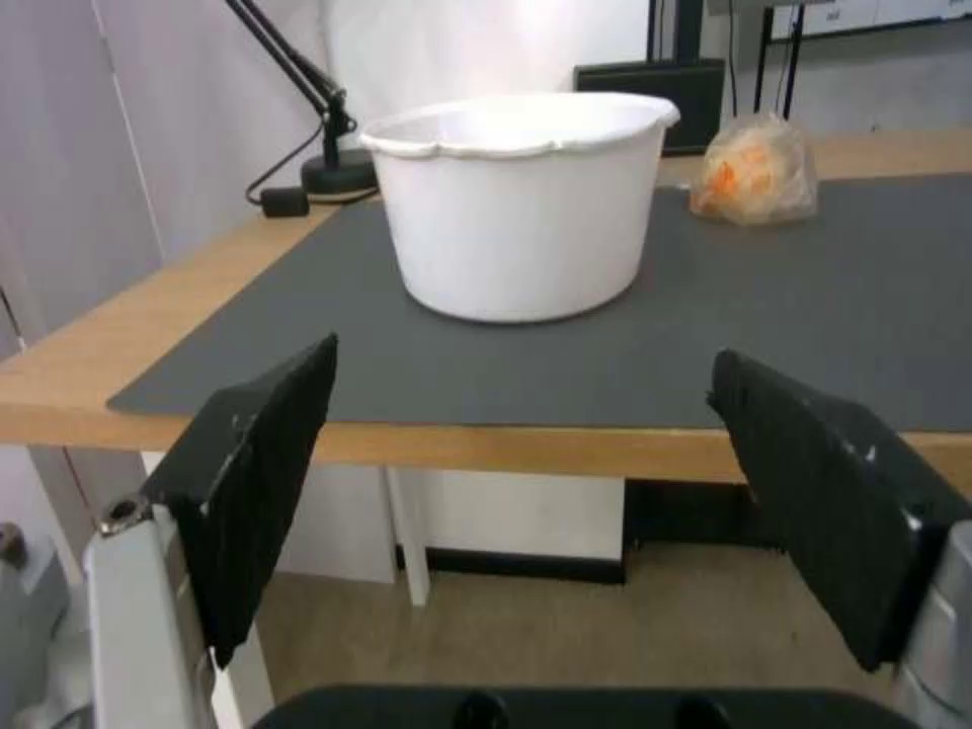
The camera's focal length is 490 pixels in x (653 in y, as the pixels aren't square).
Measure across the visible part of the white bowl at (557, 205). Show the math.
Physical size: about 18.2 cm
Edges: (387, 216), (650, 200)
Size in pixels = sqrt((650 - 387)^2 + (216 - 200)^2) = 263 px
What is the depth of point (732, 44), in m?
2.47
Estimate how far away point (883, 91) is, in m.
2.54
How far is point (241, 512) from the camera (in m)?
0.09
